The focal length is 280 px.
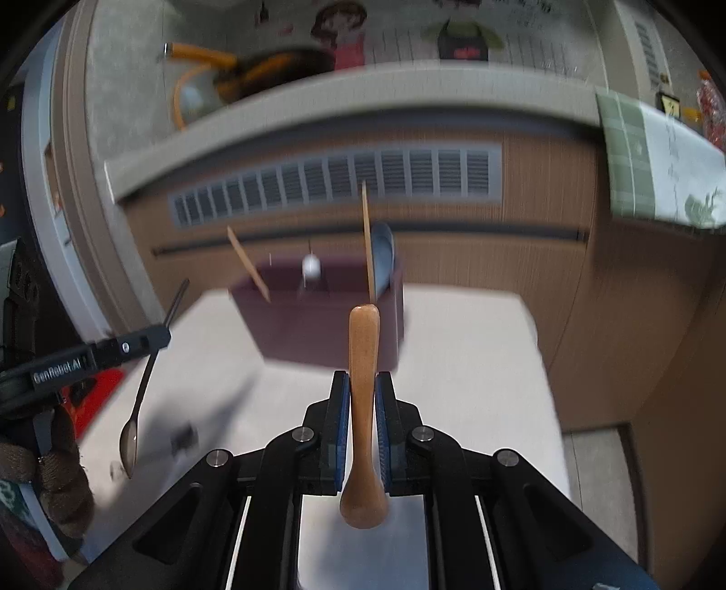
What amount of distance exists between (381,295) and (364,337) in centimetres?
13.3

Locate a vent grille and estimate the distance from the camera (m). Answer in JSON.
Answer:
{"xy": [336, 182], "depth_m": 0.367}

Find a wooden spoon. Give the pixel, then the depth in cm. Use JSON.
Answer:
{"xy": [363, 363], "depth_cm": 11.5}

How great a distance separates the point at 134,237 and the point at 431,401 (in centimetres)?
75.3

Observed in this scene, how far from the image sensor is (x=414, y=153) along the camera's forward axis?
322mm

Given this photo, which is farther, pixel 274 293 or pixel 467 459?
pixel 274 293

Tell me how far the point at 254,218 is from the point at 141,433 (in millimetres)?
374

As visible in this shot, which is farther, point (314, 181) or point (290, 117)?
point (314, 181)

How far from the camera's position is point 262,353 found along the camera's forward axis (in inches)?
13.19

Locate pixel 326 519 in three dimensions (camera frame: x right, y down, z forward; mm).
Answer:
(-28, 170, 175)

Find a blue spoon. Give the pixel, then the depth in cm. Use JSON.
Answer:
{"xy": [384, 254], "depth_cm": 28.9}

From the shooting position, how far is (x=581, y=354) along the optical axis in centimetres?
41.1

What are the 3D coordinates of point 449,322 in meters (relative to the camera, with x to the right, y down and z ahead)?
(0.117, 0.020, 0.355)

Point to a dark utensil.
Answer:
(129, 446)

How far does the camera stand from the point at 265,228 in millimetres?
437

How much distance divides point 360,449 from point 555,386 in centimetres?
56.0

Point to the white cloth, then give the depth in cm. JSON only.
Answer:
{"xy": [472, 363], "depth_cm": 29.2}

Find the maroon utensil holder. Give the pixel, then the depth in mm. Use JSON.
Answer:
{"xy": [327, 313], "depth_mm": 263}

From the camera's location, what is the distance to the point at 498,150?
0.288 meters

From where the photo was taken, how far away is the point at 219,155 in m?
0.376

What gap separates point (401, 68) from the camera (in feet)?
0.785

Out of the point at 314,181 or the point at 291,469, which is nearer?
the point at 291,469

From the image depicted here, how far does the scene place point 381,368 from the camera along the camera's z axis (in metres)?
0.292
